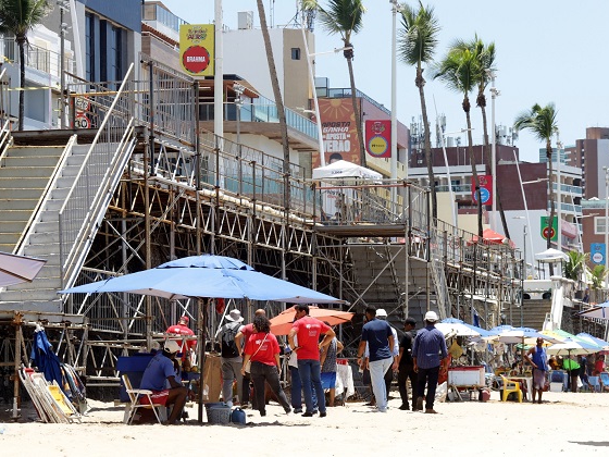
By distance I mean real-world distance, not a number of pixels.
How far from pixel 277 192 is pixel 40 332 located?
16791 millimetres

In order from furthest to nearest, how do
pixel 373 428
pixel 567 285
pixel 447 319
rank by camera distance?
pixel 567 285 → pixel 447 319 → pixel 373 428

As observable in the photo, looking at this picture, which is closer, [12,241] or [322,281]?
[12,241]

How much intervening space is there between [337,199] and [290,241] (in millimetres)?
2412

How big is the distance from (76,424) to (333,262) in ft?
58.8

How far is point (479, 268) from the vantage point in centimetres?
4587

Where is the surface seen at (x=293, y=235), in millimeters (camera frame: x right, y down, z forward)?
(-255, 158, 30875)

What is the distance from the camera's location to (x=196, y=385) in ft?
65.4

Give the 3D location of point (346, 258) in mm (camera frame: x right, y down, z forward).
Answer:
(1046, 747, 34468)

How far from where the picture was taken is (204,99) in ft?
206

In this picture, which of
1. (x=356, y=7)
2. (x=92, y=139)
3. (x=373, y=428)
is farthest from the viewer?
(x=356, y=7)

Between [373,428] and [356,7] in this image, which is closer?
[373,428]

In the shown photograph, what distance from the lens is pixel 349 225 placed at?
31499 millimetres

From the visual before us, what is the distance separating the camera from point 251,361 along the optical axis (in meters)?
17.5

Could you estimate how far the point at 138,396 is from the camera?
1633cm

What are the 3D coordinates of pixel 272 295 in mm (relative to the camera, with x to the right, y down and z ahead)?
(-387, 807, 16657)

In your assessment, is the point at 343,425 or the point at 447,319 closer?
the point at 343,425

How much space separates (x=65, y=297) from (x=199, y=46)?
94.1ft

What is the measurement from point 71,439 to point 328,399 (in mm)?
8816

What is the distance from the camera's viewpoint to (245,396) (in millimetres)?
20298

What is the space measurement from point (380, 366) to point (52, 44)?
3150cm

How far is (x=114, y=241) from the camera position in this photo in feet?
72.8

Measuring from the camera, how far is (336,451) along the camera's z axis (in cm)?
1398
